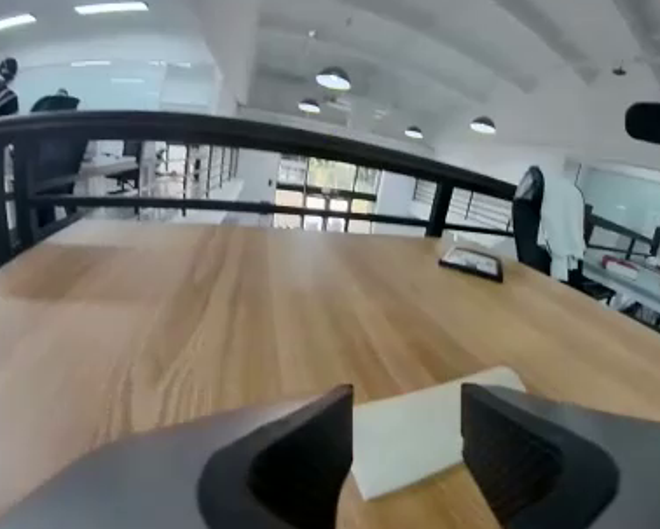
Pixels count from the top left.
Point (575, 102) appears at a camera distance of two thousand eight hundred forty millimetres.
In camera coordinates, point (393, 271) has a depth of four hundred ninety-nine millimetres.
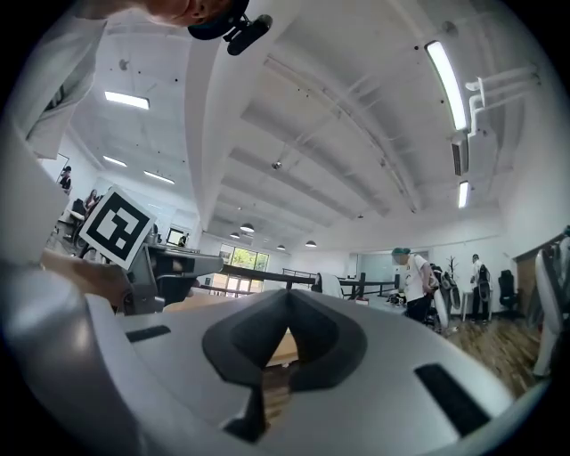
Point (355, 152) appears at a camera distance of two thousand four hundred ninety-nine millimetres.
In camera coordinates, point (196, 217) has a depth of four thousand nine hundred seventy-six millimetres.
